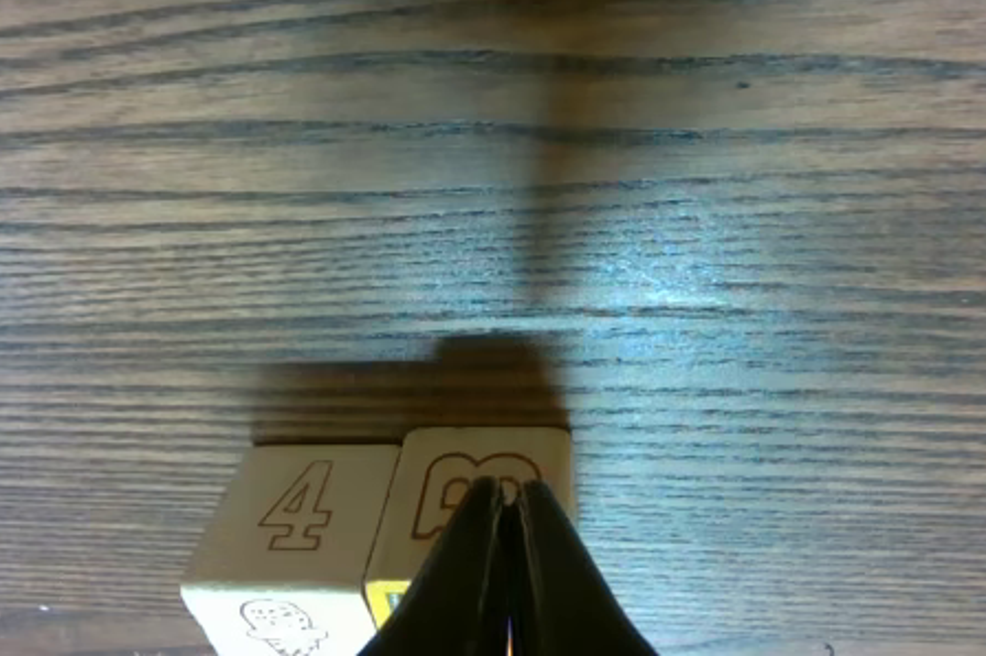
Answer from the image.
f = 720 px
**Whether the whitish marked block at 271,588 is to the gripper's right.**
No

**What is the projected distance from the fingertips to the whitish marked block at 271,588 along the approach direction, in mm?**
5 mm or so.

